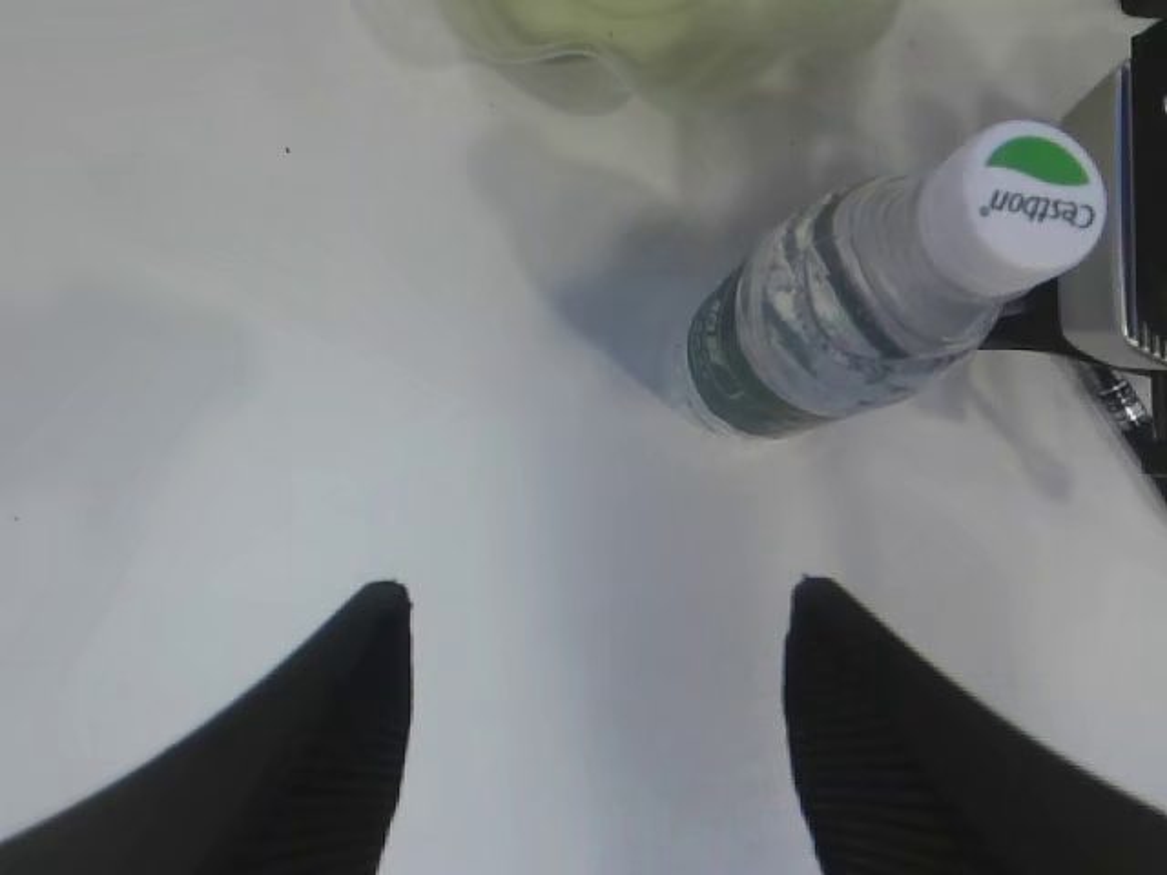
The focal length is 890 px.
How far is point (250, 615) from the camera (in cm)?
30.8
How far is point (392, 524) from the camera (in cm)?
31.9
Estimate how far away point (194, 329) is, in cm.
32.0
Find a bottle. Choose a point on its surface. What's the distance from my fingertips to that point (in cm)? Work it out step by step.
Where the fingertips would meet: at (601, 644), depth ≈ 12.0 cm
Bottle: at (881, 283), depth ≈ 20.6 cm
Forward = object depth − fingertip depth = 20.6 − 12.0 = 8.6 cm
Right of the fingertips ≈ 6.6 cm
Down from the fingertips ≈ -6.0 cm
Straight-line distance = √(forward² + right² + down²) = √(8.6² + 6.6² + (-6.0)²) = 12.4 cm
